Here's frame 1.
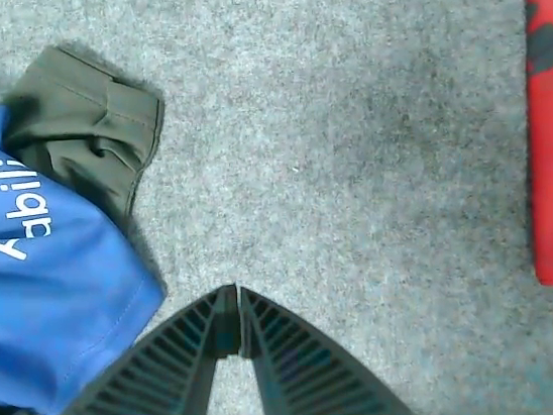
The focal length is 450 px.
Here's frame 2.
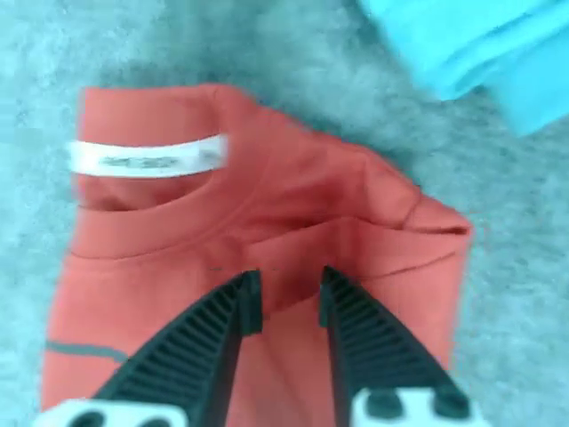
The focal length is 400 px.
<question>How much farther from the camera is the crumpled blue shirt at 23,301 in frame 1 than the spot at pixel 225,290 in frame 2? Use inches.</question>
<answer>3.9 in</answer>
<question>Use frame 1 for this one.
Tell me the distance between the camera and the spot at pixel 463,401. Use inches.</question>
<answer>about 9.4 in</answer>
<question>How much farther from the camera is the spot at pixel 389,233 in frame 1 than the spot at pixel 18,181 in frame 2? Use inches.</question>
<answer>3.2 in</answer>
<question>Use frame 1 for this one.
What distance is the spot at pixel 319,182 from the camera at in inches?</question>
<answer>about 9.6 in</answer>
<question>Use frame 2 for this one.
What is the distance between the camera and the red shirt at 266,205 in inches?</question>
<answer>about 4.7 in</answer>
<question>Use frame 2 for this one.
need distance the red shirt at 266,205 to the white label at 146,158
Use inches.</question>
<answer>about 1.6 in</answer>
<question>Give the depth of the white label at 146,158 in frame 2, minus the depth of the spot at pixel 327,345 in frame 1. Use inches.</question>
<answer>1.0 in</answer>
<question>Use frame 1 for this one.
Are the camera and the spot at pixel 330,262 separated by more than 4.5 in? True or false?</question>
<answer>true</answer>
